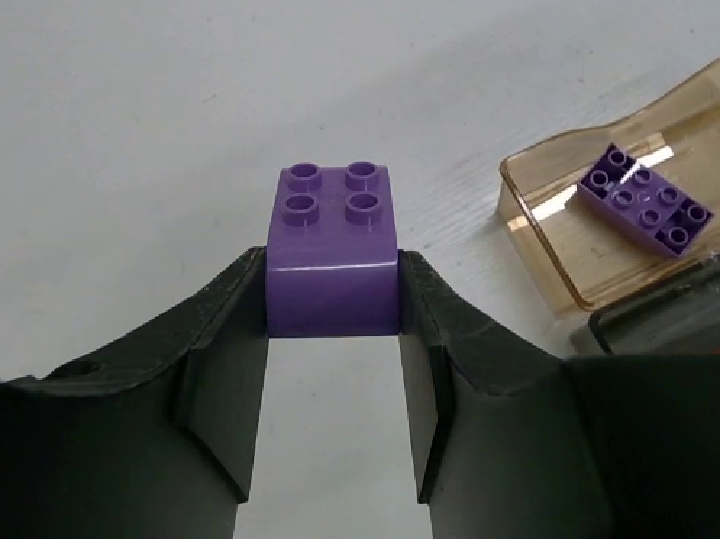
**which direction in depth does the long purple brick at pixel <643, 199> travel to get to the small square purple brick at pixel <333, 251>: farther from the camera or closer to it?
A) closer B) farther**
A

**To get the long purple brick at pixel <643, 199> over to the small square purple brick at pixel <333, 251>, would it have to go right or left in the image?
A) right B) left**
B

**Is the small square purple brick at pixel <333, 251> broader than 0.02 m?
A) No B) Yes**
B

